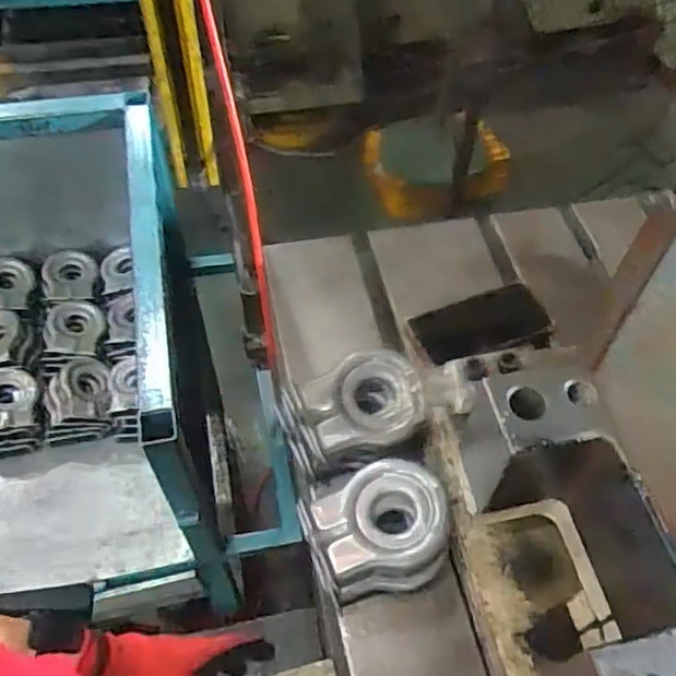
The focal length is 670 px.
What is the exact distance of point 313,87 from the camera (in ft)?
7.591

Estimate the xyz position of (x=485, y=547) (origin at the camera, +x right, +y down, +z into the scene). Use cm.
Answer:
(13.0, 18.4, 57.6)

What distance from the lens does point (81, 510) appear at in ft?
3.395

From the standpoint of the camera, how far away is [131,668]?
0.489 meters

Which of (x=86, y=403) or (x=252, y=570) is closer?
(x=86, y=403)

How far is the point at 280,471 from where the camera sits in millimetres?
1118

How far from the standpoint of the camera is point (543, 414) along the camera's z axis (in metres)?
0.436

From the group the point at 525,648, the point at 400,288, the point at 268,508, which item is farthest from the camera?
the point at 268,508

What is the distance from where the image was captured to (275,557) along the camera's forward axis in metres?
1.447

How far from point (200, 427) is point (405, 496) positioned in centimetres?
93.6

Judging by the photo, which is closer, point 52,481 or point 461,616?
point 461,616

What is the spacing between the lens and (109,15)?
6.675 ft

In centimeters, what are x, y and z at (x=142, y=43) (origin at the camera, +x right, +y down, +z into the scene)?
(-60.2, -91.2, 210.7)

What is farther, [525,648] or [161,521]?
[161,521]

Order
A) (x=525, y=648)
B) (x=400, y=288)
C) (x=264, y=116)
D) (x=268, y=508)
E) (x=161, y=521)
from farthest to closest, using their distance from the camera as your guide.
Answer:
1. (x=264, y=116)
2. (x=268, y=508)
3. (x=161, y=521)
4. (x=400, y=288)
5. (x=525, y=648)

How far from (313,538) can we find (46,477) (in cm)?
66.0

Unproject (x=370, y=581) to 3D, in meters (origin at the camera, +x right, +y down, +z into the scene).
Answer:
(0.028, 0.208, 0.565)

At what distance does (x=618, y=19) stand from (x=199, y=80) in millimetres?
2119

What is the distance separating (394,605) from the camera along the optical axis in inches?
22.94

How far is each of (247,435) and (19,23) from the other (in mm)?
1461

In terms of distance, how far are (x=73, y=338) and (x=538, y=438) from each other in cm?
89.7

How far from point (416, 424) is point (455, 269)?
266 mm

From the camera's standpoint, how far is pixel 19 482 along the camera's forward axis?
1047 millimetres
